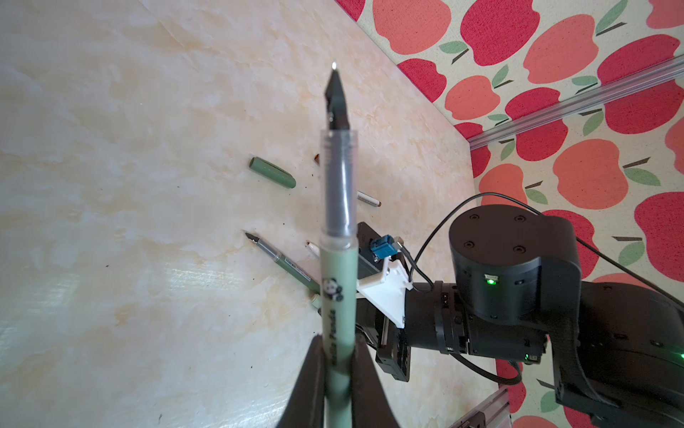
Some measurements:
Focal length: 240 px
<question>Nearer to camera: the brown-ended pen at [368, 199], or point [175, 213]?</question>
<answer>Point [175, 213] is the nearer one.</answer>
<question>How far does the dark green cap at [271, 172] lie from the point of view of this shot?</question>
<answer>Roughly 28 cm.</answer>
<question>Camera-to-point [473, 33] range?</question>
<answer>Depth: 54 cm.</answer>
